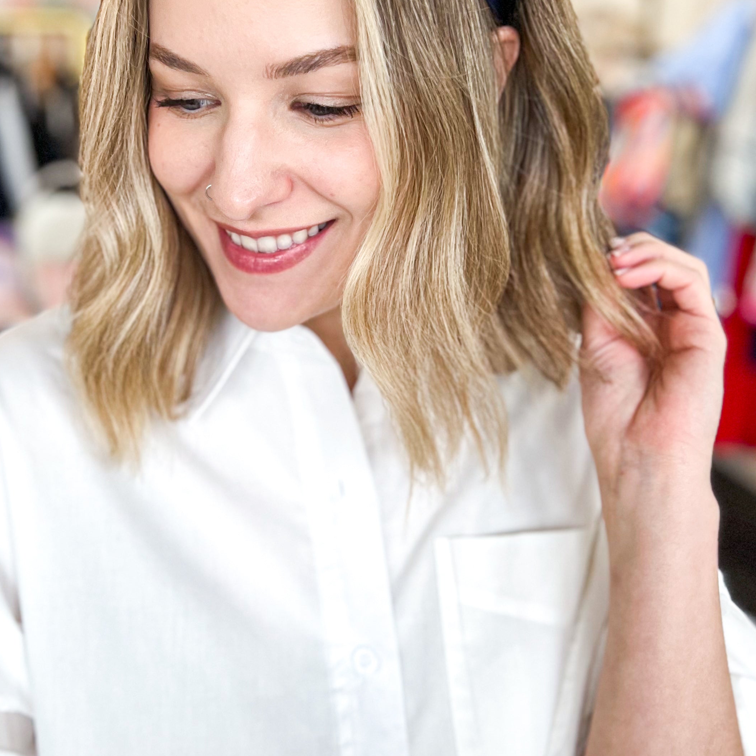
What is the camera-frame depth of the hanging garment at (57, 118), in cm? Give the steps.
Edges: (55, 72), (58, 160)
True size across the line of sight ≈ 29.4 cm
Size in pixels = √((58 - 55)² + (160 - 72)²) = 88 px
Focal length ≈ 1060 px
Distance = focal length · true size / size in pixels = 1060 · 29.4 / 88 = 354.1 cm
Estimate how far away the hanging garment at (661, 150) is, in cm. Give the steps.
Edges: (645, 87), (645, 227)
True size across the line of sight ≈ 31.9 cm
Size in pixels = 227 - 87 = 140 px
Distance = focal length · true size / size in pixels = 1060 · 31.9 / 140 = 241.5 cm
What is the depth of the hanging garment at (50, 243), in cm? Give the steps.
Edges: (74, 161), (40, 308)
True size across the line of sight ≈ 39.7 cm
Size in pixels = √((74 - 40)² + (308 - 161)²) = 151 px
Distance = focal length · true size / size in pixels = 1060 · 39.7 / 151 = 278.7 cm
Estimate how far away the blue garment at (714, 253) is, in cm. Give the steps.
Edges: (709, 201), (723, 307)
True size across the line of sight ≈ 23.9 cm
Size in pixels = √((723 - 709)² + (307 - 201)²) = 107 px
Distance = focal length · true size / size in pixels = 1060 · 23.9 / 107 = 236.8 cm
